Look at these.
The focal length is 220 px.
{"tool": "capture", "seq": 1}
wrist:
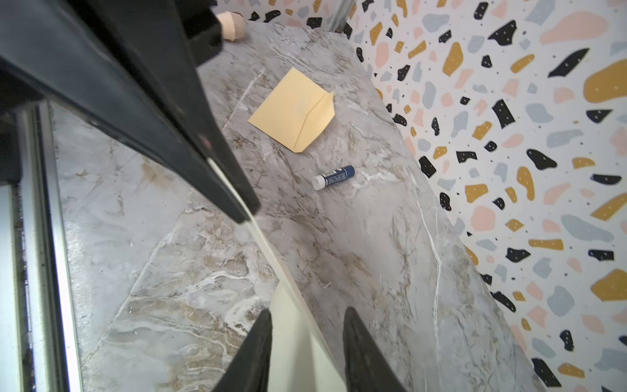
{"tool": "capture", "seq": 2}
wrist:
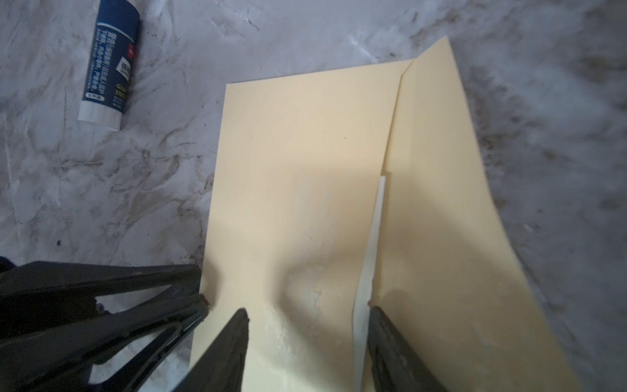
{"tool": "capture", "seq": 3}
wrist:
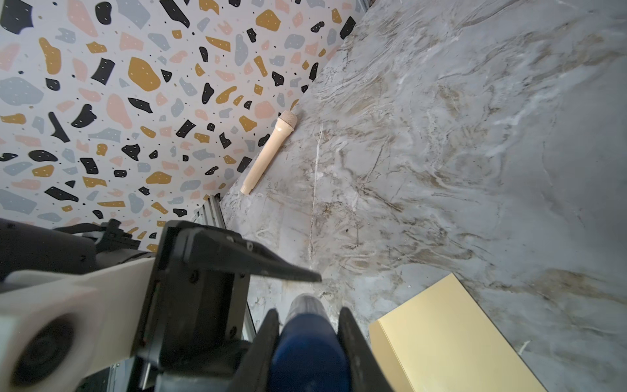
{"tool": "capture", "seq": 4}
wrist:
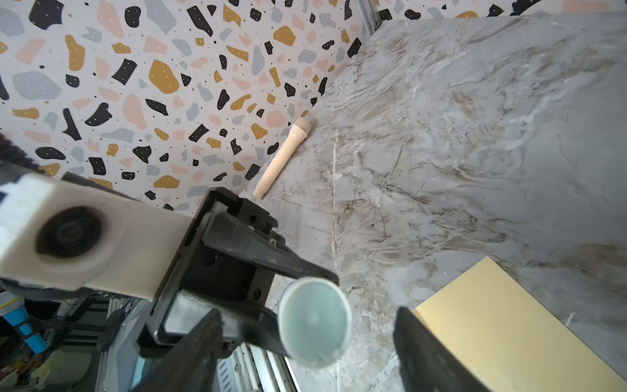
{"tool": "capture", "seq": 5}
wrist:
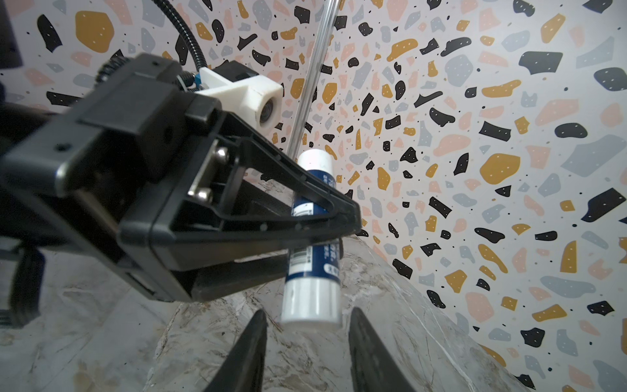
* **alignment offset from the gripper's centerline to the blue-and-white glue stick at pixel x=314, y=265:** 0.003 m right; 0.021 m up
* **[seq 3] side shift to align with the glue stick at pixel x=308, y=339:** 0.001 m right
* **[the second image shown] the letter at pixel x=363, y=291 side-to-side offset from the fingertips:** 0.026 m right
